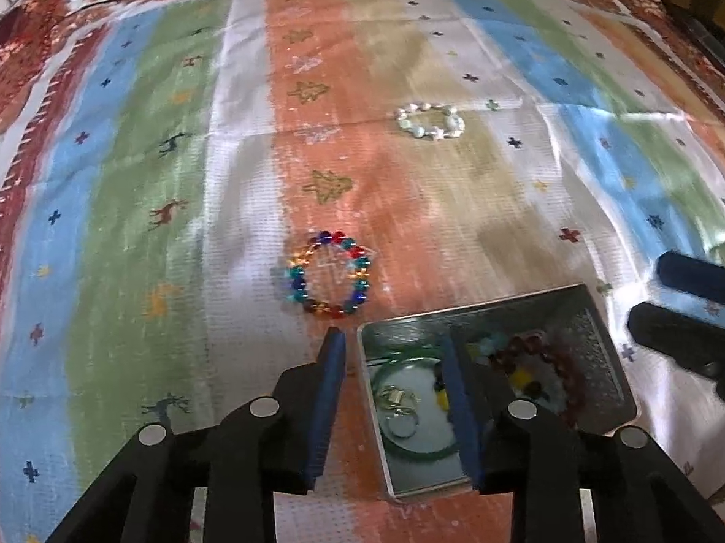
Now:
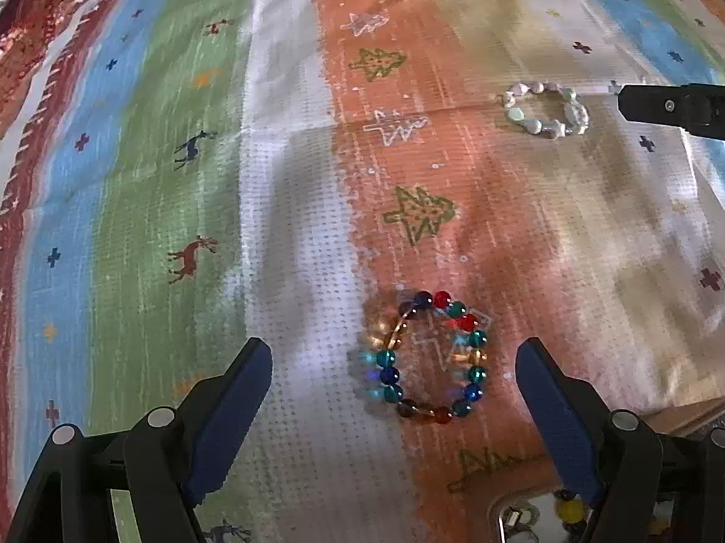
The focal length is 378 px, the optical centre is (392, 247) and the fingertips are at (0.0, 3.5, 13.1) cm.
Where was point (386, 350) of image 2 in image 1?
[298, 267]
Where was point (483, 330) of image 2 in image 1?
[368, 258]
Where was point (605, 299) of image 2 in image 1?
[468, 244]
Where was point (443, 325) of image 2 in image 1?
[339, 254]
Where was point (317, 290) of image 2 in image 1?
[253, 229]
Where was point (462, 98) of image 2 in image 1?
[367, 114]
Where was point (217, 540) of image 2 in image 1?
[161, 413]
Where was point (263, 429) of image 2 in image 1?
[206, 317]
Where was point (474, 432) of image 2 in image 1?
[361, 327]
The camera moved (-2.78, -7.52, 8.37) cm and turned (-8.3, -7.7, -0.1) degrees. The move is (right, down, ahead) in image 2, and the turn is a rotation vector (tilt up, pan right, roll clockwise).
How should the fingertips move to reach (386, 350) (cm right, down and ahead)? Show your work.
Same point in image 1: (298, 267)
Lens distortion: small
With the camera's turn undone = (298, 267) rotated by (8.3, 7.7, 0.1) degrees = (350, 212)
Disparity in y = 212 − 350 = -138 px
Pixels from centre = 212 − 247 = -35 px
Depth = (focal length × move down − pixels from centre × move ahead) / disparity = (378 × (-7.52) − (-35) × 8.37) / (-138) = (-2842.56 − (-292.95)) / (-138) = -2549.61 / (-138) = 18.5 cm
Right of the camera ≈ -0.3 cm
Down from the camera ≈ 5.2 cm
From the fingertips = (right, down, depth) − fingertips = (-0.3, 5.2, 18.5) − (0.0, 3.5, 13.1) = (-0.3, 1.7, 5.4) cm
Would the fingertips close on that exact spot? no
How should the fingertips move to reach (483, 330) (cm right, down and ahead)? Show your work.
Same point in image 1: (368, 258)
Lens distortion: small
With the camera's turn undone = (368, 258) rotated by (8.3, 7.7, 0.1) degrees = (419, 203)
Disparity in y = 203 − 330 = -127 px
Pixels from centre = 203 − 247 = -44 px
Depth = (focal length × move down − pixels from centre × move ahead) / disparity = (378 × (-7.52) − (-44) × 8.37) / (-127) = (-2842.56 − (-368.28)) / (-127) = -2474.28 / (-127) = 19.5 cm
Right of the camera ≈ 4.8 cm
Down from the camera ≈ 4.4 cm
From the fingertips = (right, down, depth) − fingertips = (4.8, 4.4, 19.5) − (0.0, 3.5, 13.1) = (4.8, 0.9, 6.4) cm
Would the fingertips close on that exact spot? no
